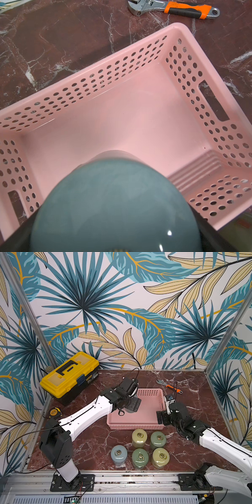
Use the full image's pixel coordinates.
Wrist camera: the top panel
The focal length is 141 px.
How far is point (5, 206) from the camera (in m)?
0.171
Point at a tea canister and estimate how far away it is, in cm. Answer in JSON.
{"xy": [116, 207], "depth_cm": 6.0}
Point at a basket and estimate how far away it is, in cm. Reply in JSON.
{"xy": [109, 72], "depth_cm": 23.7}
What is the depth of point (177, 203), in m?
0.065
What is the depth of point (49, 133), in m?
0.263
